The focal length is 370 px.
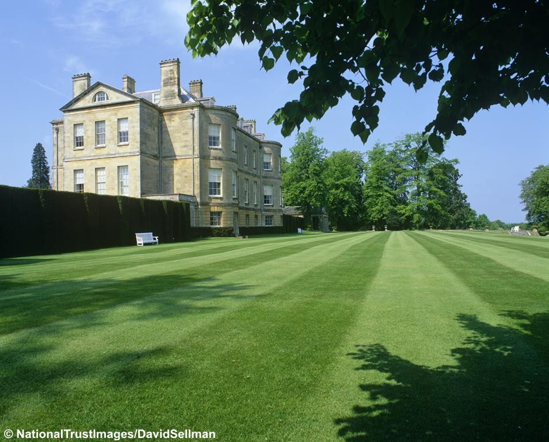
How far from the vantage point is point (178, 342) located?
406cm

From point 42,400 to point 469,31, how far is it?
4403 mm

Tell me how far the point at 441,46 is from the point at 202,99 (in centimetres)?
3840

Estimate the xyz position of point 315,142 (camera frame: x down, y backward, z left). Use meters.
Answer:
(-11.85, -55.09, -6.21)

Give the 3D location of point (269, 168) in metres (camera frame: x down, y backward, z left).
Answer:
(-6.92, -47.97, 0.72)

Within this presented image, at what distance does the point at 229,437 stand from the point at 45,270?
375 inches

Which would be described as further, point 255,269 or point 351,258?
point 351,258

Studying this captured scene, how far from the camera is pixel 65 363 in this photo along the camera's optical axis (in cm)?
347

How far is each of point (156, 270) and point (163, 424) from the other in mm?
7275

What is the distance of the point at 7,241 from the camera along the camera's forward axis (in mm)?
15961

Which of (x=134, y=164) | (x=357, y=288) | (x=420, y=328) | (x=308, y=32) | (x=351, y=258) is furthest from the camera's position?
(x=134, y=164)

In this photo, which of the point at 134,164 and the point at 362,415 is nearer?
the point at 362,415

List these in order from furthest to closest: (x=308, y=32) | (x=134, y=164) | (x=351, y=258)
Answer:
(x=134, y=164) > (x=351, y=258) > (x=308, y=32)

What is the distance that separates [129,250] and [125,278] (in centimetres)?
1055

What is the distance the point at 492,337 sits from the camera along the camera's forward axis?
4324 mm

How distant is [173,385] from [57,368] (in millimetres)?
1198

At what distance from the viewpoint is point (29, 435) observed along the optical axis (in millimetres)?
2420

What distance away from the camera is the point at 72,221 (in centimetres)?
1900

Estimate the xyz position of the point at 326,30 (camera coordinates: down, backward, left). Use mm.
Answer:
(-1613, -3096, -437)

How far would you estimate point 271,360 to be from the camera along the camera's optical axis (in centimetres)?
360

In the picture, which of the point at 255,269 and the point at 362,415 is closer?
the point at 362,415

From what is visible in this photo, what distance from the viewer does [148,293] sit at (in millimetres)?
6441

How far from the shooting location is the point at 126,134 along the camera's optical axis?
107 feet
